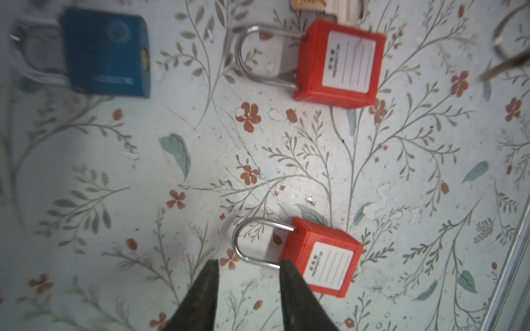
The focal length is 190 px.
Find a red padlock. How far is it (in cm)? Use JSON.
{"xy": [341, 52], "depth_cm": 10.3}
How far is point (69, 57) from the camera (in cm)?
8.7
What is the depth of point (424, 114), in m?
0.142
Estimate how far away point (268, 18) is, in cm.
11.3
